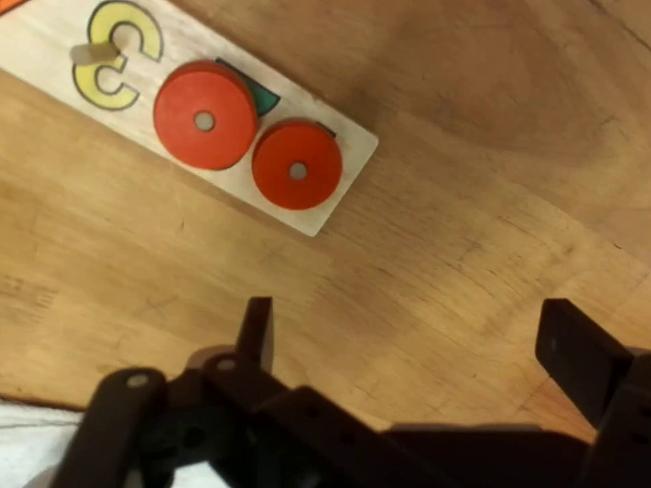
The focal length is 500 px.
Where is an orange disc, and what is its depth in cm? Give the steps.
Pixel: (205, 114)
Edge pixels: (163, 84), (249, 146)
Size in the image = sqrt((249 - 163)^2 + (146 - 84)^2) = 106 px
Actual size ≈ 3.7 cm
Distance = focal length * actual size / size in the image = 500 * 3.7 / 106 = 17.5 cm
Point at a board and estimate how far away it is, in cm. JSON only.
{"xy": [21, 32], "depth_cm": 18.8}
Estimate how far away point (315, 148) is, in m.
0.20
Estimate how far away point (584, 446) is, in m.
0.09
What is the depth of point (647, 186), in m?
0.24
